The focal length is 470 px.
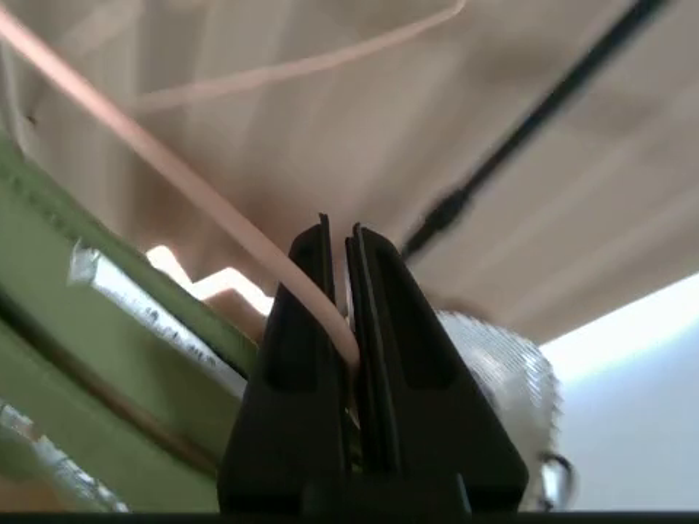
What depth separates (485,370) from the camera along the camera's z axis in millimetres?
1062

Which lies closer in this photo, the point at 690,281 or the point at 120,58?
the point at 120,58

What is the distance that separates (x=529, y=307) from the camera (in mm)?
1203

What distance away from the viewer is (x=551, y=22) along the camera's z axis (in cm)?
59.6

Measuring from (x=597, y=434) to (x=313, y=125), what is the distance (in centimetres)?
93.5

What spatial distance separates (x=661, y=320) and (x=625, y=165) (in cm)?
44.7

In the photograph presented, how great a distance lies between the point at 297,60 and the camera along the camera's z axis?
25.10 inches

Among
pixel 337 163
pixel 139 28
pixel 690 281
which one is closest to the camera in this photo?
pixel 139 28

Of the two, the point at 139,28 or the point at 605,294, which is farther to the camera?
the point at 605,294

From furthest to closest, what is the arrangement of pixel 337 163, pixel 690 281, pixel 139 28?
pixel 690 281, pixel 337 163, pixel 139 28

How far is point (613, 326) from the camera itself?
1.158 meters

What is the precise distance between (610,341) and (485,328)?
42.7 centimetres

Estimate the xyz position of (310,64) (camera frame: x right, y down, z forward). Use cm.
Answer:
(-5.3, -26.9, 64.4)

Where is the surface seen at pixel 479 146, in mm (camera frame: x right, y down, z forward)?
(204, -182, 765)

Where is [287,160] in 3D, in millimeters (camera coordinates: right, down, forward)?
(-103, -168, 784)

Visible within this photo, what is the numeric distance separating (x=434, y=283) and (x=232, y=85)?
65.1 centimetres

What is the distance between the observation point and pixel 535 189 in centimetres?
85.3

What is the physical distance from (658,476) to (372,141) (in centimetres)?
87.7

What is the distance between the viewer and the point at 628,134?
74.2 cm

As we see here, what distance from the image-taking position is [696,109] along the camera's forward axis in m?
0.702

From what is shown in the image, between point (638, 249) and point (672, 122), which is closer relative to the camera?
point (672, 122)

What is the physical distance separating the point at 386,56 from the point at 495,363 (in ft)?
2.246

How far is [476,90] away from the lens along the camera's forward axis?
26.78 inches
